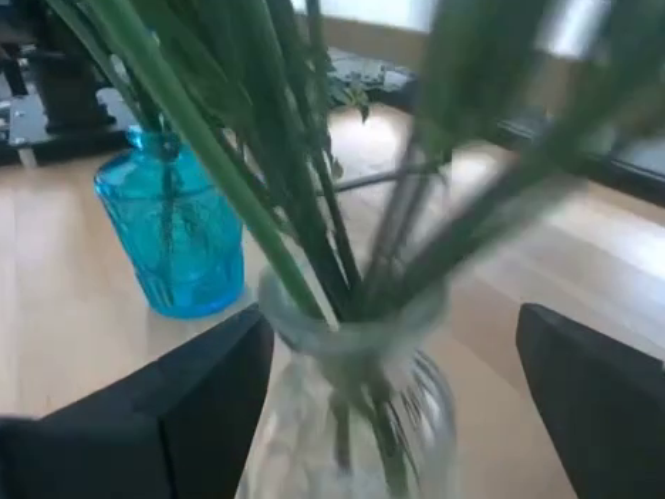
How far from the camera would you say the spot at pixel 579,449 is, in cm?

It's about 8.1cm away.

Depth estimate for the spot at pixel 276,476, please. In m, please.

That's 0.171m.

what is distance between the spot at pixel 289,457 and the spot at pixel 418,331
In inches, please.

Close to 4.3in.

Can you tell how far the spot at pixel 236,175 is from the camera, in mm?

It's 76mm away.

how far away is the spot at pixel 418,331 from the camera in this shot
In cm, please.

9.4cm from the camera.

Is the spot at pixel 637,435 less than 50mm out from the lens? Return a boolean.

False

